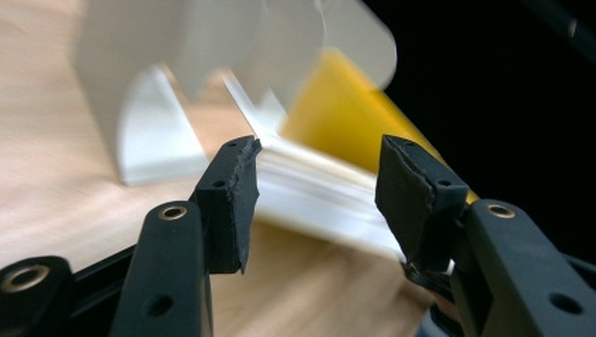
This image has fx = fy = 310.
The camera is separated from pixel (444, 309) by 26.9 centimetres.
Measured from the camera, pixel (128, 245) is 21.2 centimetres away.
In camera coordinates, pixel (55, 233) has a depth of 19.0 centimetres.
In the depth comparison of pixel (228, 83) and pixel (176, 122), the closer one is pixel (176, 122).
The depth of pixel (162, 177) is 25.9 centimetres.
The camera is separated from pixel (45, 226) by 18.9 centimetres.
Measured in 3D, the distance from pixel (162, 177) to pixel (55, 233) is 8.5 centimetres.
